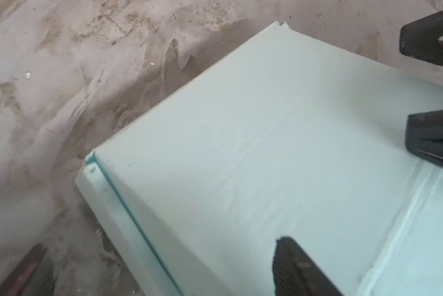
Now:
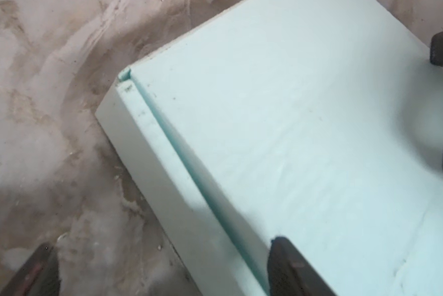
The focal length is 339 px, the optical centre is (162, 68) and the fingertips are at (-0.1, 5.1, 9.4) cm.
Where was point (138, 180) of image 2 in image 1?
[110, 237]
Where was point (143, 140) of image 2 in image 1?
[106, 212]
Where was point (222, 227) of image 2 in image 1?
[170, 280]
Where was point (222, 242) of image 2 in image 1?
[173, 292]
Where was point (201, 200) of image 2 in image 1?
[152, 259]
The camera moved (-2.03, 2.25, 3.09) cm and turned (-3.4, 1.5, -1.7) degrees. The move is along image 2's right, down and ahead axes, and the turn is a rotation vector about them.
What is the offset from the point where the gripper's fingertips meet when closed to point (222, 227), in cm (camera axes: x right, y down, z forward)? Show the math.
Match in image 1: (170, 280)
Lens distortion: small
With the camera's turn undone = (170, 280) rotated by (3.4, -1.5, 1.7) degrees = (155, 253)
Parallax in x = 155 - 222 = -67 px
Pixels from centre = 155 - 162 = -7 px
Depth = (focal length × move right - pixels from centre × move ahead) / parallax = (339 × (-2.03) - (-7) × 3.09) / (-67) = (-688.17 - (-21.63)) / (-67) = -666.54 / (-67) = 9.9 cm
Right of the camera ≈ 1.7 cm
Down from the camera ≈ 4.3 cm
Offset = (right, down, depth) - fingertips = (1.7, 4.3, 9.9) - (-0.1, 5.1, 9.4) = (1.8, -0.8, 0.5) cm
Would the fingertips close on that exact spot? maybe
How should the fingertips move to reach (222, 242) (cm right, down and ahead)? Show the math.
Match in image 1: (173, 292)
Lens distortion: small
With the camera's turn undone = (173, 292) rotated by (3.4, -1.5, 1.7) degrees = (158, 264)
Parallax in x = 158 - 222 = -64 px
Pixels from centre = 158 - 162 = -4 px
Depth = (focal length × move right - pixels from centre × move ahead) / parallax = (339 × (-2.03) - (-4) × 3.09) / (-64) = (-688.17 - (-12.36)) / (-64) = -675.81 / (-64) = 10.6 cm
Right of the camera ≈ 1.9 cm
Down from the camera ≈ 5.0 cm
Offset = (right, down, depth) - fingertips = (1.9, 5.0, 10.6) - (-0.1, 5.1, 9.4) = (2.0, -0.1, 1.2) cm
Would the fingertips close on that exact spot? maybe
